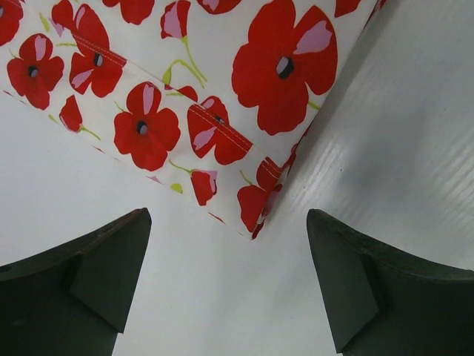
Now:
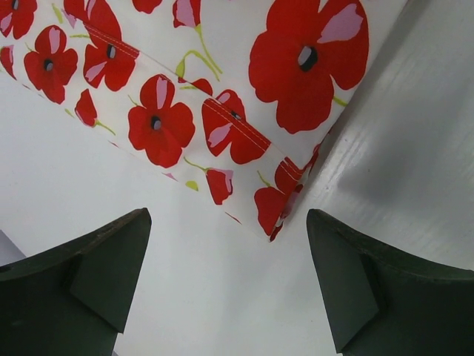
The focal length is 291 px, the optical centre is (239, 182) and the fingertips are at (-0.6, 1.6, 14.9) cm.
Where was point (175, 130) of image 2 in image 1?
[161, 134]
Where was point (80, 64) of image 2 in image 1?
[66, 71]
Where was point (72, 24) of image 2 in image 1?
[60, 32]
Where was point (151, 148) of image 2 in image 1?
[137, 152]
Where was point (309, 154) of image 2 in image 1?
[287, 153]
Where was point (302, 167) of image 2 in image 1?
[281, 166]
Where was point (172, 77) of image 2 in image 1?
[158, 84]
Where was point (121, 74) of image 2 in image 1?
[108, 81]
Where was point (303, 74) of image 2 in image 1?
[281, 81]
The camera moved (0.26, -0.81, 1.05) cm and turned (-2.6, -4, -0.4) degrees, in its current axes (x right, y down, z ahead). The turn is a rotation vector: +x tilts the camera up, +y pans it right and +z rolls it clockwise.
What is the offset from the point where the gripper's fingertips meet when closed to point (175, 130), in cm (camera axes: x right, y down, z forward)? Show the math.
In image 1: (161, 134)
Lens distortion: small
Corrected for the turn = (161, 134) rotated by (2.6, 4, 0.4) degrees = (182, 121)
Shift in y = 121 - 130 = -9 px, too small to triangulate
Depth by eye ≈ 19.0 cm
Right of the camera = (x - centre x) × depth / focal length = (175 - 239) × 19.0 / 291 = -4.2 cm
Down from the camera = (y - centre y) × depth / focal length = (130 - 182) × 19.0 / 291 = -3.4 cm
Offset = (right, down, depth) - fingertips = (-4.2, -3.4, 19.0) - (-0.6, 1.6, 14.9) = (-3.6, -5.0, 4.1) cm
Would the fingertips close on that exact spot? no
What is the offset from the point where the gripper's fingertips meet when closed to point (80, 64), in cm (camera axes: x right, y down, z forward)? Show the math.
In image 1: (66, 71)
Lens distortion: small
Corrected for the turn = (66, 71) rotated by (2.6, 4, 0.4) degrees = (90, 59)
Shift in x = 90 - 80 = 10 px
Pixels from centre = 90 - 239 = -149 px
Depth = (focal length × move right - pixels from centre × move ahead) / shift = (291 × 0.26 - (-149) × 1.05) / 10 = (75.66 - (-156.45)) / 10 = 232.11 / 10 = 23.2 cm
Right of the camera ≈ -12.8 cm
Down from the camera ≈ -9.5 cm
Offset = (right, down, depth) - fingertips = (-12.8, -9.5, 23.2) - (-0.6, 1.6, 14.9) = (-12.2, -11.1, 8.3) cm
Would the fingertips close on that exact spot? no
